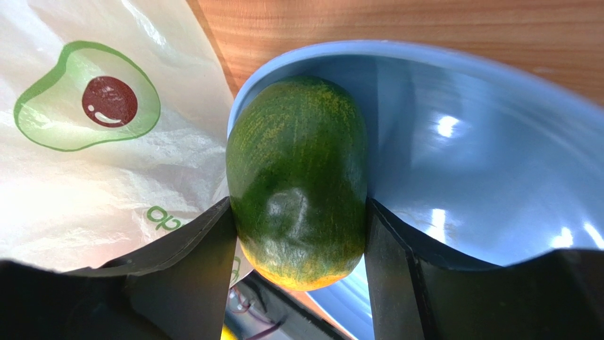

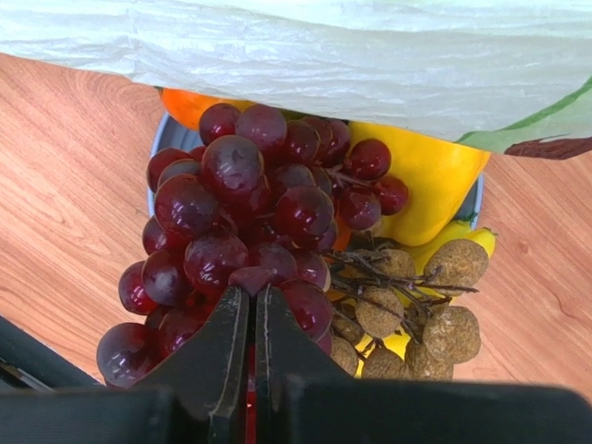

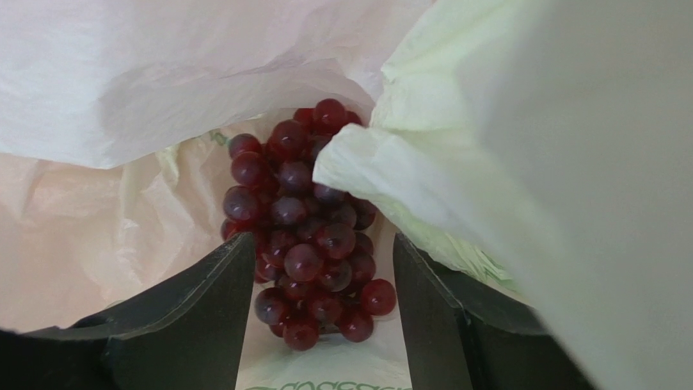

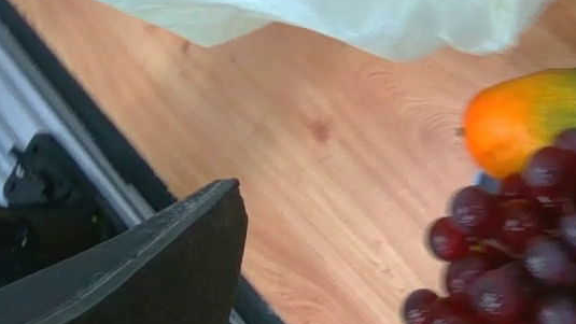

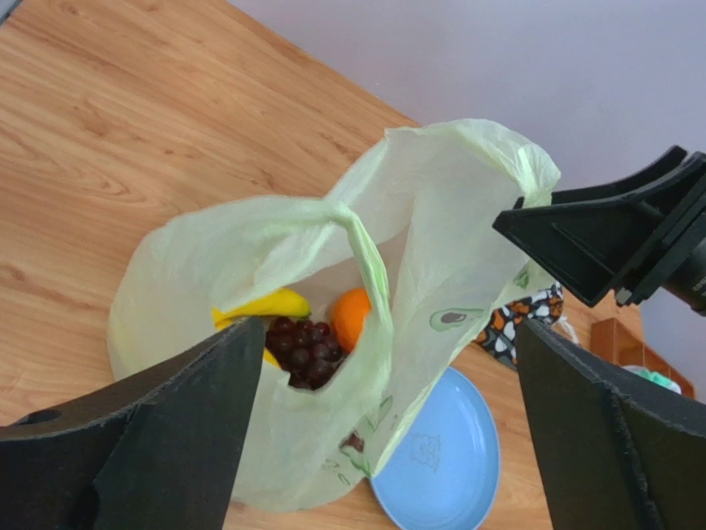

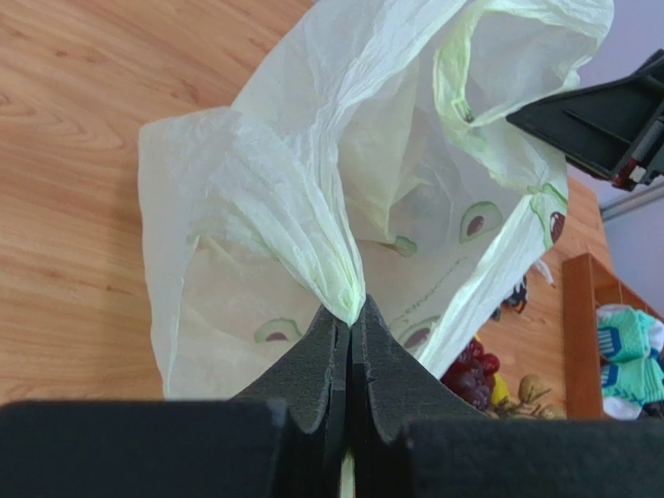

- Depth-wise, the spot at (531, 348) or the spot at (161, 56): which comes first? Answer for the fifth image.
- The spot at (531, 348)
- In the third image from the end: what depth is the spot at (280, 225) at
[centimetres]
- About 48.3 cm
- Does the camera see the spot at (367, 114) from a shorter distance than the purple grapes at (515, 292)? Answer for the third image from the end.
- No
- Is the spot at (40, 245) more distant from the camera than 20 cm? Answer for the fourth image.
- Yes
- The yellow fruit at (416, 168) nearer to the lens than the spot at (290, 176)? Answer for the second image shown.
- No
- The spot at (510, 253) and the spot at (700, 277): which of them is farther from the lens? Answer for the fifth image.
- The spot at (510, 253)
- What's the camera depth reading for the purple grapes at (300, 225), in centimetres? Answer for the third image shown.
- About 22.2 cm
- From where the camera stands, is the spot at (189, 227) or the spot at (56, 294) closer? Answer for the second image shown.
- The spot at (189, 227)
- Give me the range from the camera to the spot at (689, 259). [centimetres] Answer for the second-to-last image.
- About 25.4 cm
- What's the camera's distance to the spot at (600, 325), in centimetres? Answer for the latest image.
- About 73.5 cm
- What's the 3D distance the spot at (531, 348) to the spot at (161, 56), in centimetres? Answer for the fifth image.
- About 58.5 cm
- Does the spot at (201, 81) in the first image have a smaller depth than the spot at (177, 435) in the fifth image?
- No
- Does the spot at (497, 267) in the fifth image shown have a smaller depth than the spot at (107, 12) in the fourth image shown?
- Yes
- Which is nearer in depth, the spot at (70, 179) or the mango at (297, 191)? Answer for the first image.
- The mango at (297, 191)
